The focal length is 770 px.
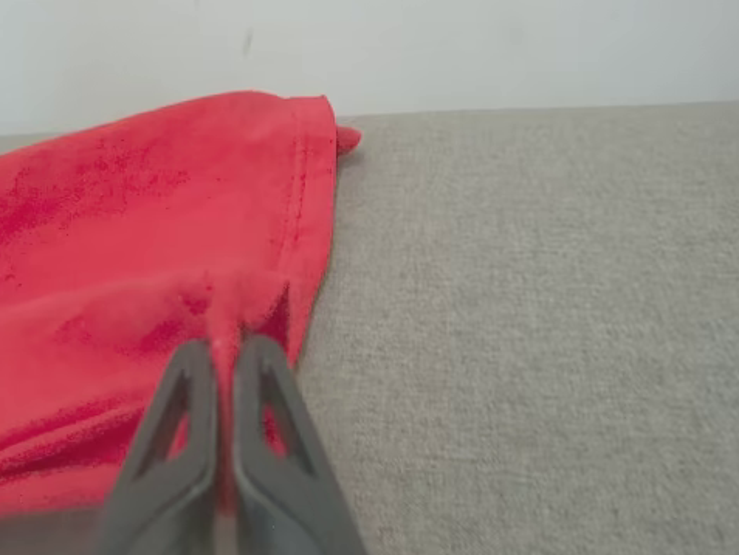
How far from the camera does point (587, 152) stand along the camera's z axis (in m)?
0.351

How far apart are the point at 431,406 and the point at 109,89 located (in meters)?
0.475

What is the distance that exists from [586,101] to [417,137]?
0.235 meters

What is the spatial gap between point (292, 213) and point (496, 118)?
159 mm

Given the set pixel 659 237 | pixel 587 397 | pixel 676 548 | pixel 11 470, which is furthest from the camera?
pixel 659 237

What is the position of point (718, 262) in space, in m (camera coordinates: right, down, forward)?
(0.114, -0.004, 0.269)

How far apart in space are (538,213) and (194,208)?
0.436 feet

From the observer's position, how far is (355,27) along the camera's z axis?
0.556 metres

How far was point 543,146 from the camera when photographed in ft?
1.188

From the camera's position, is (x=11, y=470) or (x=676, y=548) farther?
(x=676, y=548)

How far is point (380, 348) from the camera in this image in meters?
0.235

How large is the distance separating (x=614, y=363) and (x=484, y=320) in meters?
0.040

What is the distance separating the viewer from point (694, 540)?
0.179 m

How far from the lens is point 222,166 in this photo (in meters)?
0.319

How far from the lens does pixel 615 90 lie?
567 millimetres

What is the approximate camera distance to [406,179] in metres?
0.337

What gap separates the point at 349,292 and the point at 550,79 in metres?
0.362

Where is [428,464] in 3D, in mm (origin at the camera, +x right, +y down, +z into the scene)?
(15, 48, 197)

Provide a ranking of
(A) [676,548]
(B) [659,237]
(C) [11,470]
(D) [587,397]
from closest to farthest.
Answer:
(C) [11,470] < (A) [676,548] < (D) [587,397] < (B) [659,237]

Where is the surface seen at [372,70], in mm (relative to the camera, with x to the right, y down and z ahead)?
(1, -150, 570)

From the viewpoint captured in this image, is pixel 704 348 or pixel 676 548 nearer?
pixel 676 548

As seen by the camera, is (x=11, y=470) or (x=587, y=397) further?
(x=587, y=397)

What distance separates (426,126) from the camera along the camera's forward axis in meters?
0.397
